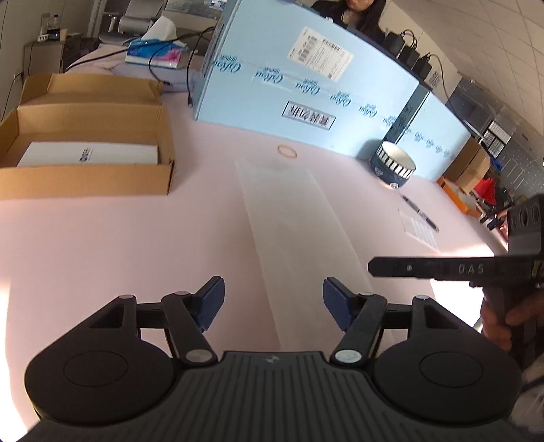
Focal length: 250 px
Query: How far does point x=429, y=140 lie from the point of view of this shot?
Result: It's about 69.6 centimeters away.
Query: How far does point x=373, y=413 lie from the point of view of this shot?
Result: It's about 3.7 centimeters away.
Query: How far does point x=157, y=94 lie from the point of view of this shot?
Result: It's about 44.7 centimeters away.
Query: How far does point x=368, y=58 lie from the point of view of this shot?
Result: It's about 43.3 centimeters away.
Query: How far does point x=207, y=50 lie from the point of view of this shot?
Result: It's about 44.2 centimeters away.
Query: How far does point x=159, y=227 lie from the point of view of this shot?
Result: It's about 25.7 centimeters away.
